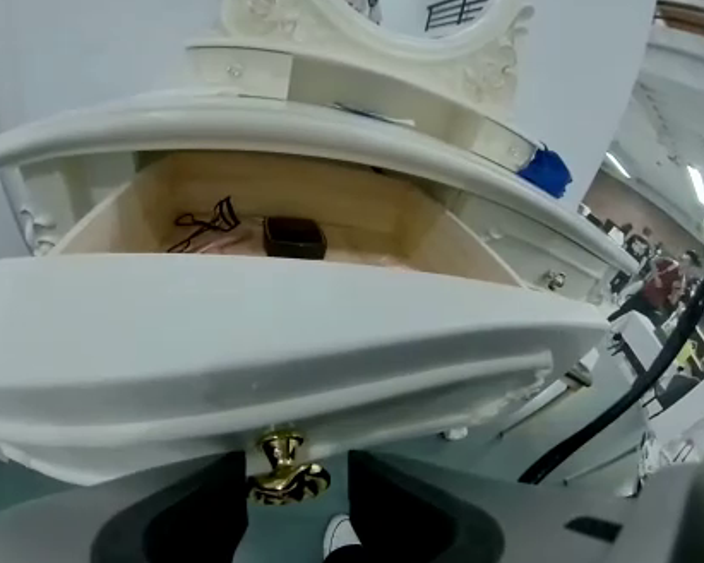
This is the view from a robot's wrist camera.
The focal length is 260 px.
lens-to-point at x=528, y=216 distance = 0.301 m
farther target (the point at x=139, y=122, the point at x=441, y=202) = The point at x=441, y=202
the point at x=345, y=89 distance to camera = 0.475 m
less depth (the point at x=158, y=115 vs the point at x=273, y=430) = The point at x=273, y=430
